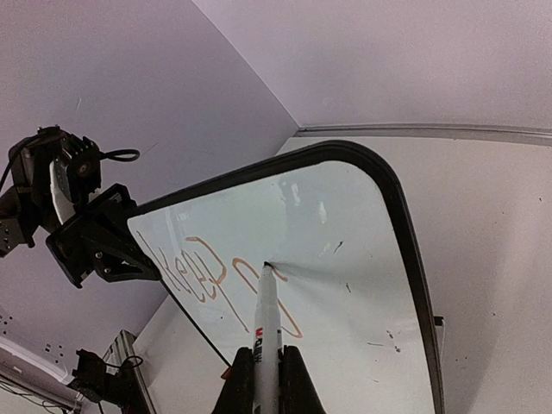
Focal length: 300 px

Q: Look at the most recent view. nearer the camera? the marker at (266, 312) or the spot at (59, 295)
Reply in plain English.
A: The marker at (266, 312) is closer.
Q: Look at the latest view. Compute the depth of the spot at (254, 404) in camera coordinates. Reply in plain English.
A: 6.7 cm from the camera.
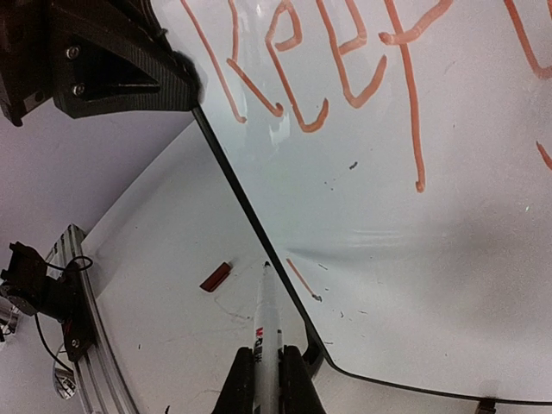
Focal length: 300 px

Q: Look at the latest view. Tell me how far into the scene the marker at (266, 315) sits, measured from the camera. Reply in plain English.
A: Approximately 10.4 cm.
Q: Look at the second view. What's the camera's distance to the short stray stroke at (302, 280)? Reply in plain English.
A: Estimated at 16.2 cm.
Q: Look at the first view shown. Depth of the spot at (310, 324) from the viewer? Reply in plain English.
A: 15.6 cm.
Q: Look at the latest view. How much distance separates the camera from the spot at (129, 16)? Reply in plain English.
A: It's about 9.9 cm away.
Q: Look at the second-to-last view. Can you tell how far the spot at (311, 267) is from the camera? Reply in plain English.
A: 13.2 cm or so.
